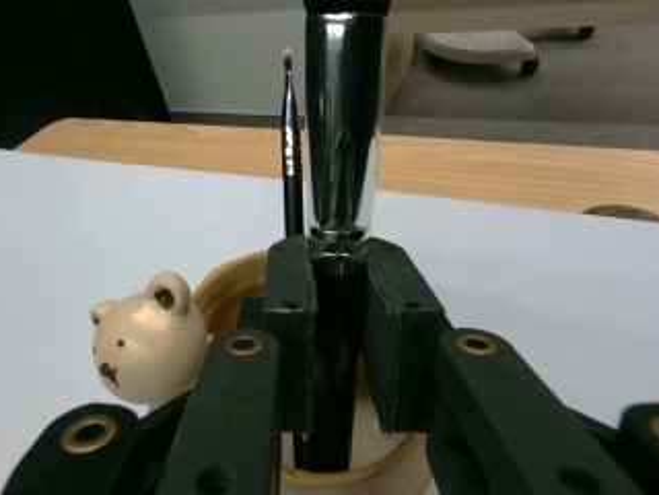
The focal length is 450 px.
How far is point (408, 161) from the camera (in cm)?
32.6
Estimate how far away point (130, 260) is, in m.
0.28
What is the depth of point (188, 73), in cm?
151.2
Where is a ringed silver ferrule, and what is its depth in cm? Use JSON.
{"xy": [344, 58], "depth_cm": 7.9}
